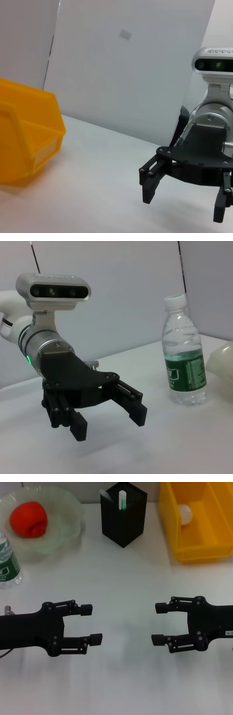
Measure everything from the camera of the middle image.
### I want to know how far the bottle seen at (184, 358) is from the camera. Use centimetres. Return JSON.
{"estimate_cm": 46.2}

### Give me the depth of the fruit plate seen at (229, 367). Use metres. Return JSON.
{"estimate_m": 0.526}

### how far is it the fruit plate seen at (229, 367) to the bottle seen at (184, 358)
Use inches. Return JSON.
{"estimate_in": 4.7}

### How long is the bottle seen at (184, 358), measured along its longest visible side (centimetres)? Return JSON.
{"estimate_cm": 17.9}

